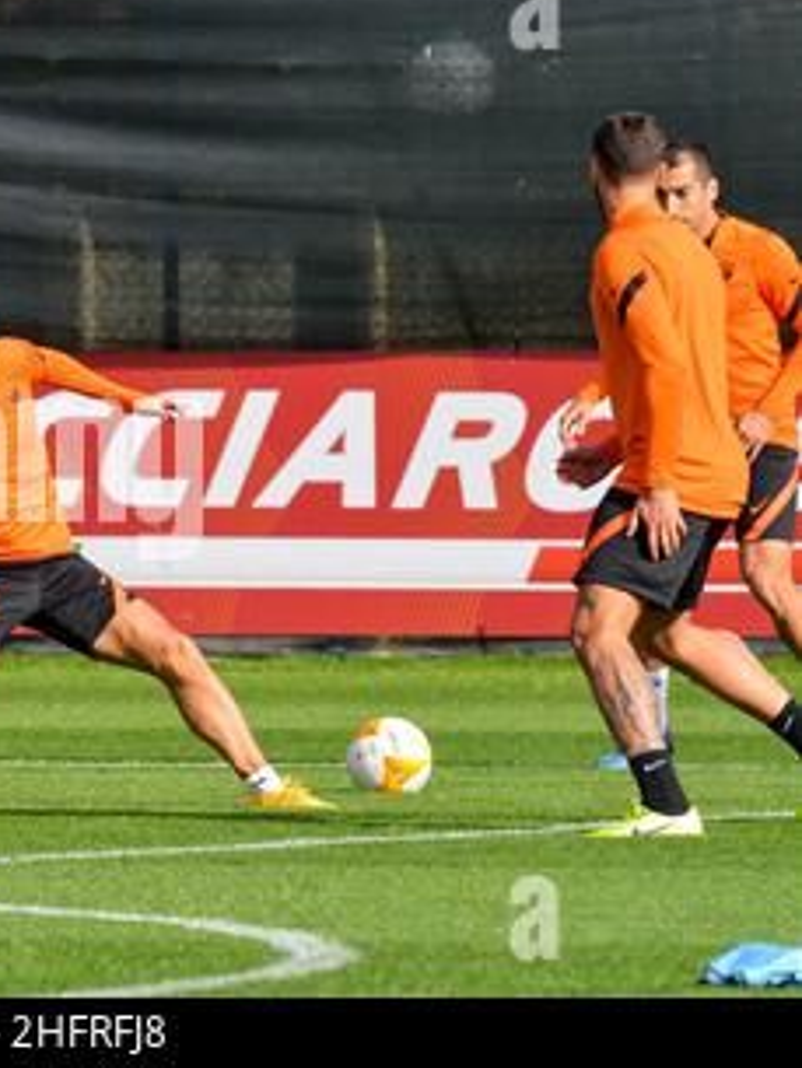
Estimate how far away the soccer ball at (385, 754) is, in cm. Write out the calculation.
Endpoints: (346, 754), (433, 754)
Physical size ≈ 31.8 cm
Size in the image = 433 - 346 = 87 px
Focal length ≈ 4040 px
Distance from the camera = focal length * physical size / size in the image = 4040 * 31.8 / 87 = 1476.7 cm
